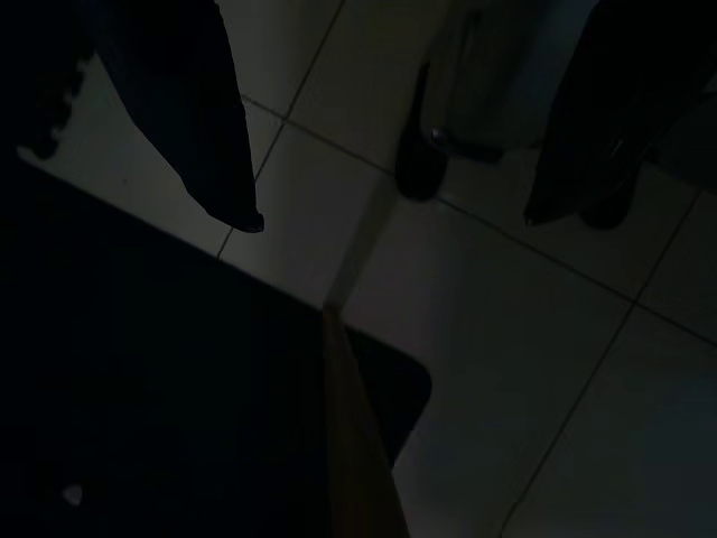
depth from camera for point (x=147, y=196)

About 677 mm from the camera.

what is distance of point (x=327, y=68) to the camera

641 mm, roughly.

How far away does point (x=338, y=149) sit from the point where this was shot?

652 mm.

